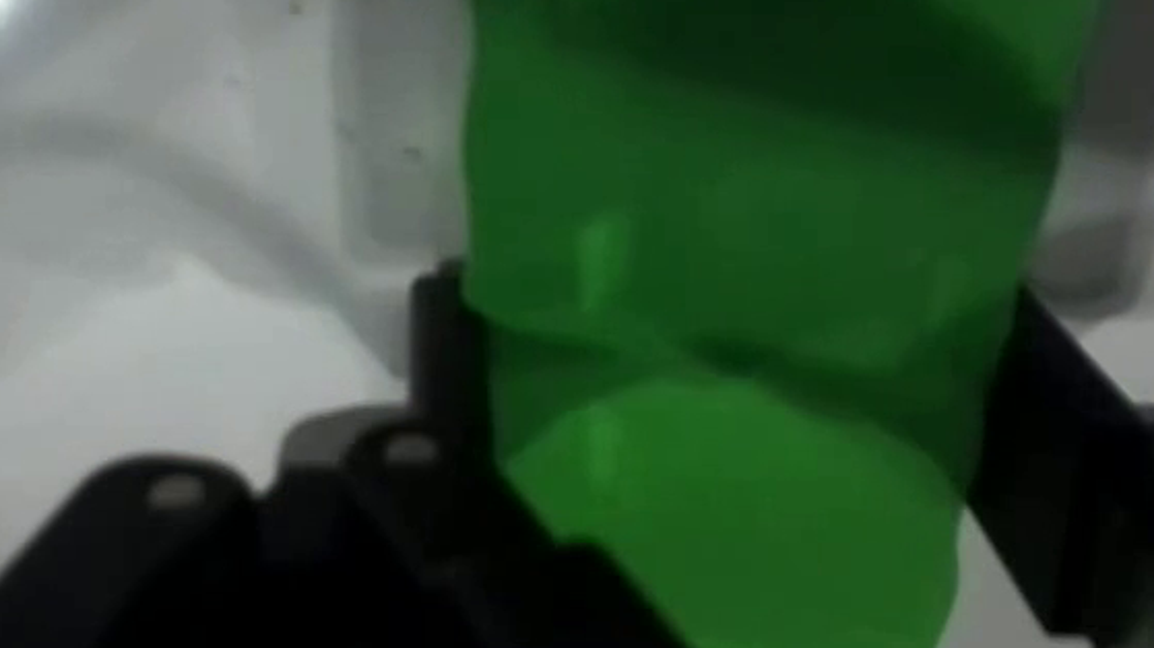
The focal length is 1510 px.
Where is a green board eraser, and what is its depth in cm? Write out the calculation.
Location: (773, 52)
Edges: (468, 250), (1025, 277)
Size in the image = sqrt((1025 - 468)^2 + (277 - 250)^2) = 558 px
Real size: about 5.2 cm
Distance = focal length * real size / size in the image = 1510 * 5.2 / 558 = 14.1 cm
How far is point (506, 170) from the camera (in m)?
0.141
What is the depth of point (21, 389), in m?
0.175
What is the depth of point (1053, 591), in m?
0.137
